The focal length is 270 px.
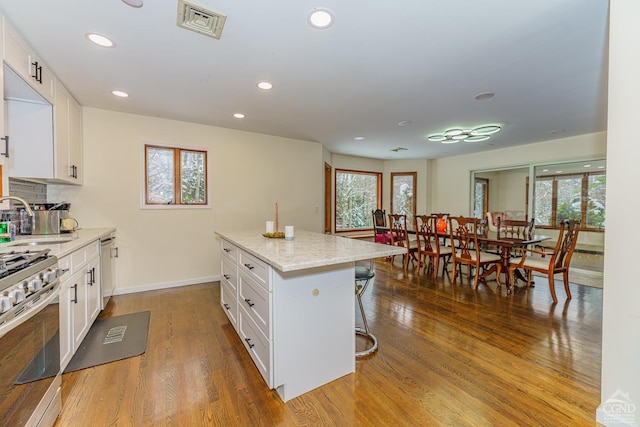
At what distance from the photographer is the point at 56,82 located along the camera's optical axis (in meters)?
2.65

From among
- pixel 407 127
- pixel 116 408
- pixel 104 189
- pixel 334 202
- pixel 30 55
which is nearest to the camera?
pixel 116 408

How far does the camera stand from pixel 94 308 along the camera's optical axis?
8.68 feet

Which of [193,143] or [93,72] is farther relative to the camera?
[193,143]

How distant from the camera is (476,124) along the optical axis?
424cm

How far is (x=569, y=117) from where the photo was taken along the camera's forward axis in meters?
3.88

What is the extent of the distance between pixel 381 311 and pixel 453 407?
4.66 ft

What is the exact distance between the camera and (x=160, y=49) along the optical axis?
219 centimetres

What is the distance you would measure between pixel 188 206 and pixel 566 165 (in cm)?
679

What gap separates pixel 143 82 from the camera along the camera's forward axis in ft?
9.07

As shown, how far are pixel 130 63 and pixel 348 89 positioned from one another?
2044 millimetres

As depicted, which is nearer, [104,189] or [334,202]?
[104,189]

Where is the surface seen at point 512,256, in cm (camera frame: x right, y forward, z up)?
(303, 430, -68)

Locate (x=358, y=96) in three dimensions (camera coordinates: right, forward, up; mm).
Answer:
(442, 3139, 1344)

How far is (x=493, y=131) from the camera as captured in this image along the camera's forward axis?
434 centimetres

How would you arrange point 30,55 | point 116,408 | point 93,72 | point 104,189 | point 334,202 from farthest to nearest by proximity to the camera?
point 334,202
point 104,189
point 93,72
point 30,55
point 116,408

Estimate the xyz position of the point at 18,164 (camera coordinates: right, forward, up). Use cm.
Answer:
(-273, 248, 44)

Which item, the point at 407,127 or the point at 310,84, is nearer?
the point at 310,84

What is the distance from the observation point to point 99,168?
141 inches

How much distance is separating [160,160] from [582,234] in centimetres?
736

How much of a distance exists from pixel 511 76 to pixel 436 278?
292 cm

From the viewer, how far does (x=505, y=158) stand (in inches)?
238

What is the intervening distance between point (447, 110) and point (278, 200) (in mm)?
3002
